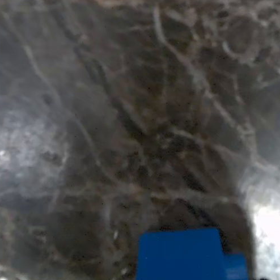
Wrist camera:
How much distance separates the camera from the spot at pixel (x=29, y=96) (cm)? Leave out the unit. 8.7
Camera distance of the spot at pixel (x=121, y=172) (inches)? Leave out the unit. 3.7
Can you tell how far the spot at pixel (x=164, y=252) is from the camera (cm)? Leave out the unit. 9.1
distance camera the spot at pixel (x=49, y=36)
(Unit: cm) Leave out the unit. 8.2
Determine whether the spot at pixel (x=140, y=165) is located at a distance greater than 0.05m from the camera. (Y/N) Y
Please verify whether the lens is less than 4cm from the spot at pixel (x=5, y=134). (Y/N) N
